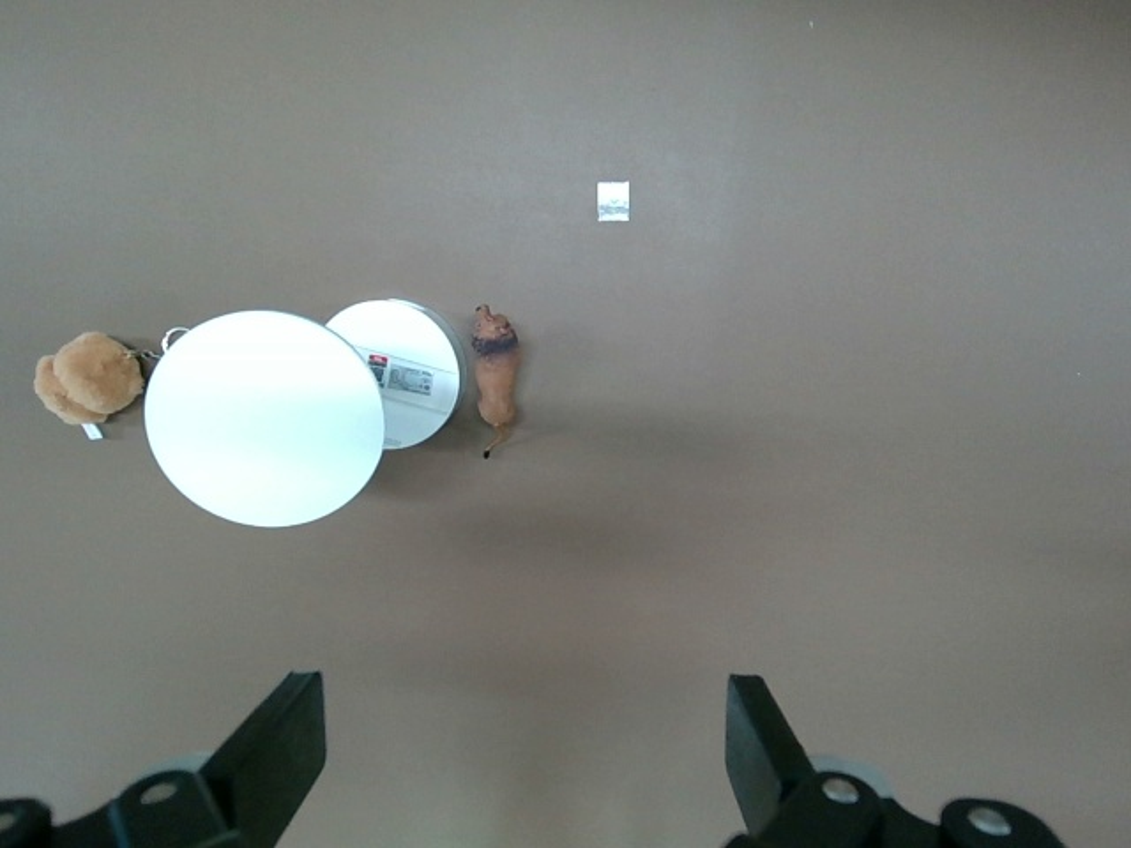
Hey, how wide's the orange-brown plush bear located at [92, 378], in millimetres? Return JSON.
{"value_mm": 76}
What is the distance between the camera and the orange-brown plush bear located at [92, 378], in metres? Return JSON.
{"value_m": 0.528}
